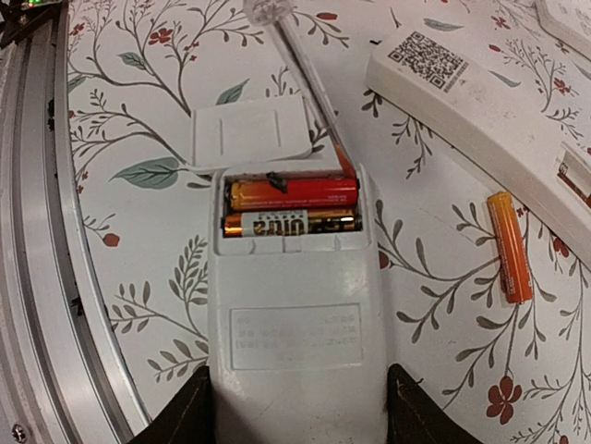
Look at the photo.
what's the real distance the red-orange battery at x=305, y=193 to the orange battery at x=512, y=252
Report lengths in mm. Answer: About 80 mm apart.
What size is the red-orange battery at x=305, y=193 along its longest edge? Report lengths in mm. Answer: I'd put the red-orange battery at x=305, y=193 at 42 mm.
Where along the depth axis is the red-orange battery at x=305, y=193, counting from the camera? Report lengths in mm. Answer: 101 mm.
